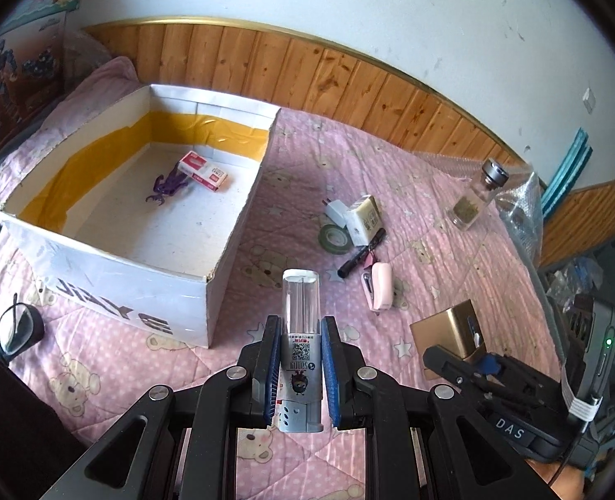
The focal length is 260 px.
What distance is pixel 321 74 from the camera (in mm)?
568

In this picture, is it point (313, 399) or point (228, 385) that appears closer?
point (228, 385)

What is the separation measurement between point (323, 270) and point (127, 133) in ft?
1.15

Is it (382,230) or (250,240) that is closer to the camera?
(250,240)

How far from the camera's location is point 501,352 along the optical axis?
0.34 m

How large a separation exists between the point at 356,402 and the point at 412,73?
0.77 m

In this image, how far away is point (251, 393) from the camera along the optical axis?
0.07 metres

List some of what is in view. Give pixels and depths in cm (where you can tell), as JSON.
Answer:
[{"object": "staple box", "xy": [202, 171], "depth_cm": 33.3}, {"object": "bedspread", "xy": [447, 240], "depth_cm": 47.2}, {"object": "clear-topped lighter", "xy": [302, 315]}, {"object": "purple toy", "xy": [169, 186], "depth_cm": 30.8}]

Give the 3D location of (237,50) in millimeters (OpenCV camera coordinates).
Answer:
(-180, -530, 508)

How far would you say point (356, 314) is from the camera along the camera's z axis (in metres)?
0.30

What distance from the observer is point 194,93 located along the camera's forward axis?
301mm

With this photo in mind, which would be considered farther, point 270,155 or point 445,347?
point 270,155

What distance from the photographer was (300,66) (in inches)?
21.75

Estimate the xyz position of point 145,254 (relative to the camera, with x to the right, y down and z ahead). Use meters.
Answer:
(-0.185, 0.003, 0.251)

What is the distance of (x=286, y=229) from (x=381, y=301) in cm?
15.7

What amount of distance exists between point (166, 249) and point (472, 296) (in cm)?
49.5

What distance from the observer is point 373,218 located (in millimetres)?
374

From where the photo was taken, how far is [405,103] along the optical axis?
0.61 metres
